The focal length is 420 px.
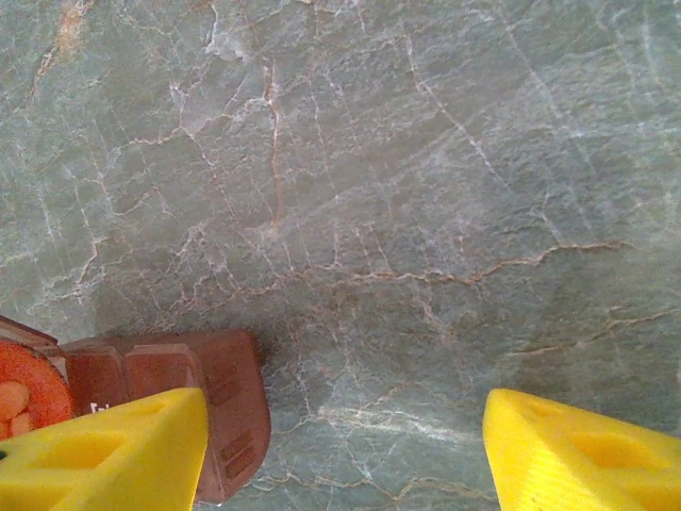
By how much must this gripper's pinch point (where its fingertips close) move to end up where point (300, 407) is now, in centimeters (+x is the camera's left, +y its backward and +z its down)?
(1.3, -2.6, 0.9)

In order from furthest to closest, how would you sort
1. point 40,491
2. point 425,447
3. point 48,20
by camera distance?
point 48,20, point 425,447, point 40,491

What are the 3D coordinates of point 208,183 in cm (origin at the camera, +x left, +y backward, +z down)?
(4.0, -12.2, -2.0)

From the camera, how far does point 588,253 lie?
84 mm

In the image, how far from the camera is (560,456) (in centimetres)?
6.3

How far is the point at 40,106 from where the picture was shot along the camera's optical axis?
149 mm

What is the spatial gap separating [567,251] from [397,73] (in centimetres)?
5.4

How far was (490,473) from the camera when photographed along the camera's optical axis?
0.099 m

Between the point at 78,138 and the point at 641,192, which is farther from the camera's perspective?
the point at 78,138

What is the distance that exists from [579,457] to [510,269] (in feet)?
0.130

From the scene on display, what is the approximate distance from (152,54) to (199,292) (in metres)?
0.074

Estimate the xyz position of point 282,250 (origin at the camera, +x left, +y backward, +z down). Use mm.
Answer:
(17, -115, 0)

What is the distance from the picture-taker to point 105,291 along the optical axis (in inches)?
5.81

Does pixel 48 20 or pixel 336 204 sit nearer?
pixel 336 204

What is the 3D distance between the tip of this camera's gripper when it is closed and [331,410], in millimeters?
24

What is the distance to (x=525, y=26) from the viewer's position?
84mm

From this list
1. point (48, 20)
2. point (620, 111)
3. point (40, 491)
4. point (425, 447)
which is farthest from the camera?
point (48, 20)

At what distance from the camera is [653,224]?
3.12 inches

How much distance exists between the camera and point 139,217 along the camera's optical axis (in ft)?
0.446

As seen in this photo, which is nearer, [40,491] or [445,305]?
[40,491]

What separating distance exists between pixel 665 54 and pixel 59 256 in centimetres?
18.9

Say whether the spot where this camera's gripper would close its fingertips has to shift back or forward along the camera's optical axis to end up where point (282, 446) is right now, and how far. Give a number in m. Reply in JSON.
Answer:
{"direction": "forward", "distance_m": 0.030}

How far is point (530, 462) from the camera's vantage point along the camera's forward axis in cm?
7.2

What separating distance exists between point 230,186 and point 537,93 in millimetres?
81

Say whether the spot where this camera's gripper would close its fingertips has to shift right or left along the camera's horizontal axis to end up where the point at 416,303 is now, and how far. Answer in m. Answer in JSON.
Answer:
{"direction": "right", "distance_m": 0.017}

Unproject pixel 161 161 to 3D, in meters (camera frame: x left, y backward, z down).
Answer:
(0.057, -0.129, -0.028)

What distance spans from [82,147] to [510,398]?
153 mm
